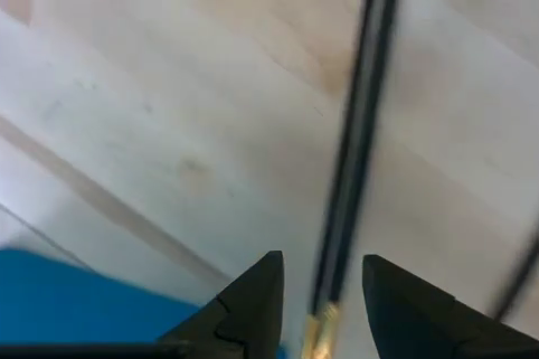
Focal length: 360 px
(1) To get the tool pointing straight at the brush, which way do I go and by how much (centimeters)?
Solution: The end effector points straight at the brush after shifting 1.2 centimetres to the right and 1.3 centimetres up.
(2) Along the gripper's pointing direction, how far is the fingertip plane from the brassy metal ferrule (centimeters)?
Solution: To be level with the brassy metal ferrule, the gripper must still advance 3.3 centimetres.
(3) What is the projected distance from the fingertips to the brush along the approach direction (centimeters)?
Solution: Depth-wise, along the approach, the brush lies in front of the fingers by 3.3 centimetres.
